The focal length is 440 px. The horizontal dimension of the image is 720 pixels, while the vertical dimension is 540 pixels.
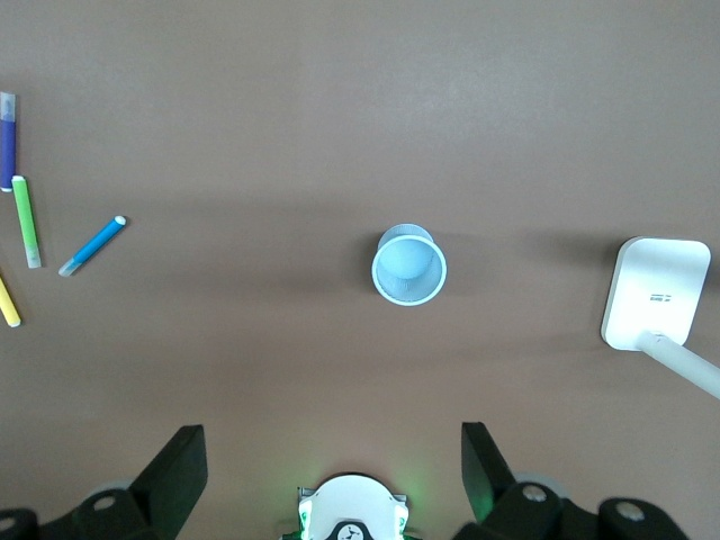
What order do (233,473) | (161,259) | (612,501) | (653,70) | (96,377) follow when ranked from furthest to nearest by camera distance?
(233,473)
(96,377)
(161,259)
(653,70)
(612,501)

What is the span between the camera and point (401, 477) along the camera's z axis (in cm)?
73.2

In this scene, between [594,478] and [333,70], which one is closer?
[333,70]

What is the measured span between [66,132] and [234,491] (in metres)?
0.62

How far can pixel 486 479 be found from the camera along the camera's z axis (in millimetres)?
116

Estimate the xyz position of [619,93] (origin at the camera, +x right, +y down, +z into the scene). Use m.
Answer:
(0.325, -0.225, 0.546)

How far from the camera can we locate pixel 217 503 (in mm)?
764

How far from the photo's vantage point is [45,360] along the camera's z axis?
69.2 centimetres

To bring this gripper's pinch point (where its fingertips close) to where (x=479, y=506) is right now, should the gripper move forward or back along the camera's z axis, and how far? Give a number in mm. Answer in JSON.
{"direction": "back", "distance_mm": 39}

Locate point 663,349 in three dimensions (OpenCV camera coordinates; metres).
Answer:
(0.401, 0.103, 0.575)

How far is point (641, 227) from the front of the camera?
594mm

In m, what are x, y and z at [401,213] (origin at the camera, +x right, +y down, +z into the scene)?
(0.053, -0.081, 0.602)

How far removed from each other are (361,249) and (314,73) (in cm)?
23.8

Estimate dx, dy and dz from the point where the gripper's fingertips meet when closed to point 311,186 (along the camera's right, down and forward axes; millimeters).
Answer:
(-60, -177, 432)

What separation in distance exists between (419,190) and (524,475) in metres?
0.51

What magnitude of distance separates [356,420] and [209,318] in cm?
28.1

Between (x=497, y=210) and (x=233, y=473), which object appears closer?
(x=497, y=210)

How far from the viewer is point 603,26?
20.66 inches

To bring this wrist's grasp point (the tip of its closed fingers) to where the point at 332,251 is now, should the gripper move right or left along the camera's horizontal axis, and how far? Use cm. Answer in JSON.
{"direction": "left", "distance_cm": 3.2}

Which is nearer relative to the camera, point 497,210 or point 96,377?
point 497,210

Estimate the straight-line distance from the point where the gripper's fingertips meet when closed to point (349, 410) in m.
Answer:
0.56

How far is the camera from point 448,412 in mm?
691

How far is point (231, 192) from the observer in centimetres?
60.2

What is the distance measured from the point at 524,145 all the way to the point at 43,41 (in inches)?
25.03

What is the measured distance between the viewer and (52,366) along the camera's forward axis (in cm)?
69.5

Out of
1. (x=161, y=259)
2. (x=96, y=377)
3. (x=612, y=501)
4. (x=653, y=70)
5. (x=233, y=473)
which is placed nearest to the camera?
(x=612, y=501)

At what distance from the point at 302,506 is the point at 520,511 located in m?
0.74
